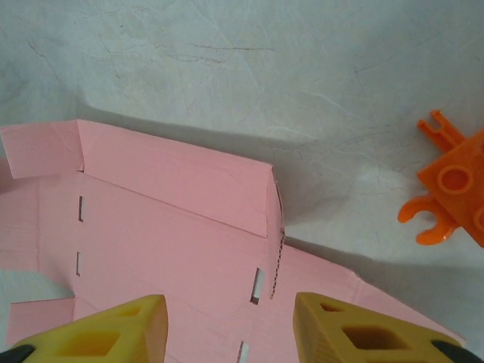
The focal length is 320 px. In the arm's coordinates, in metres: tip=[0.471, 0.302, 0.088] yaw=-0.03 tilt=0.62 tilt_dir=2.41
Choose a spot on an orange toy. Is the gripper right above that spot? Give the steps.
Orange toy: at (453, 179)
Where the gripper would land: (295, 255)
Error right in the image ≈ 0.060 m
Error up in the image ≈ 0.038 m
Image right, in the arm's axes = (cos(yaw), sin(yaw)) = (cos(-0.03), sin(-0.03)) = (1.000, -0.030)
Image up, in the arm's axes = (-sin(yaw), cos(yaw)) = (0.030, 1.000)
Move = error right × image right + error up × image up = 0.060 × (1.000, -0.030) + 0.038 × (0.030, 1.000) = (0.061, 0.036) m
Goal = tip + move = (0.471, 0.302) + (0.061, 0.036) = (0.532, 0.338) m
Distance to move = √(0.061² + 0.036²) = 0.071 m
Lined up (within 0.02 m)? 0.071 ≥ 0.02, so no
